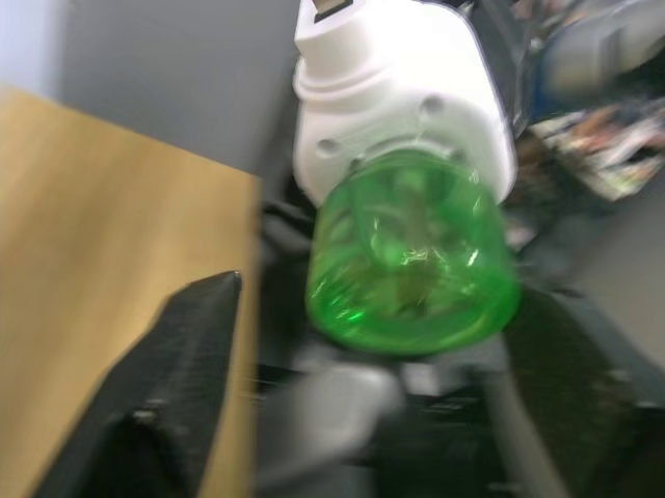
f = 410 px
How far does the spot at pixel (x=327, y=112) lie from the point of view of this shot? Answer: About 9.6 cm.
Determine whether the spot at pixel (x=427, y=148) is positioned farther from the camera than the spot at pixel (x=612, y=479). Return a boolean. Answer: True
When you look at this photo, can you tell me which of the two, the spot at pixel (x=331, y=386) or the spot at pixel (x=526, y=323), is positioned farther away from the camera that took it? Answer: The spot at pixel (x=331, y=386).
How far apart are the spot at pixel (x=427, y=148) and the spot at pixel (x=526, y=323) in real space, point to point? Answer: About 4.5 cm.
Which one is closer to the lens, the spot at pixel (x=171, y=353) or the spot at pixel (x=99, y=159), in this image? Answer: The spot at pixel (x=171, y=353).
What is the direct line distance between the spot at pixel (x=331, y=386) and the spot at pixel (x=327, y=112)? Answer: About 35.8 cm.
